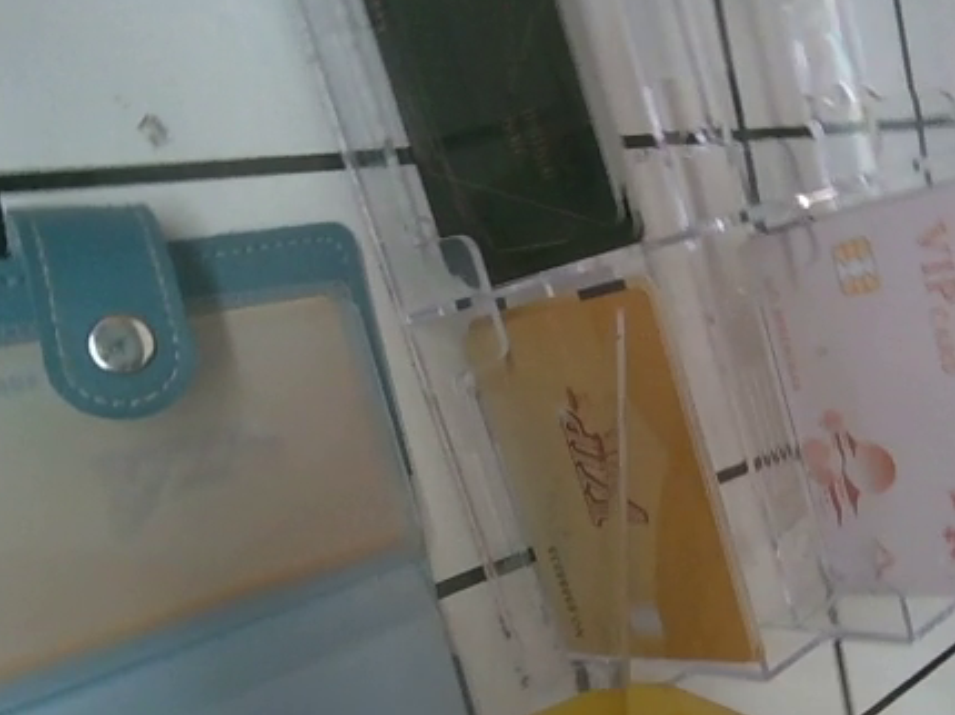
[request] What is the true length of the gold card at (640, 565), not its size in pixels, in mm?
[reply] 86 mm
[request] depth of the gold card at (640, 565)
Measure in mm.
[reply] 199 mm
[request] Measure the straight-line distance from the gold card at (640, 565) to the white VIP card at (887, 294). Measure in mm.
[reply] 80 mm
